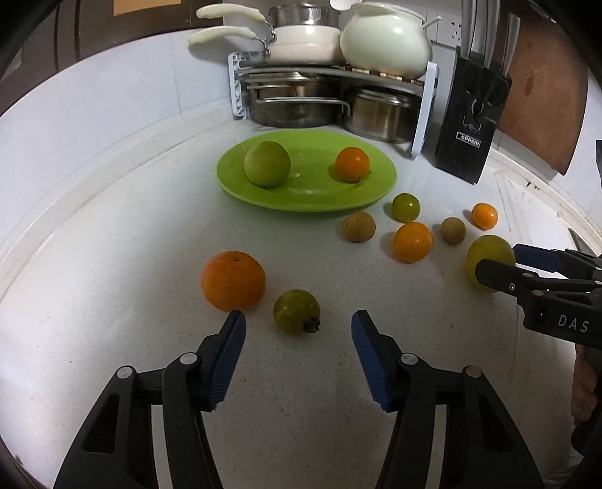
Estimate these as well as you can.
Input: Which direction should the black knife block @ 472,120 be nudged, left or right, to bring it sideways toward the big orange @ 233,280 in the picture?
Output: Left.
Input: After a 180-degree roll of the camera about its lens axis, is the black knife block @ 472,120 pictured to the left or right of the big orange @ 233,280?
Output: Left.
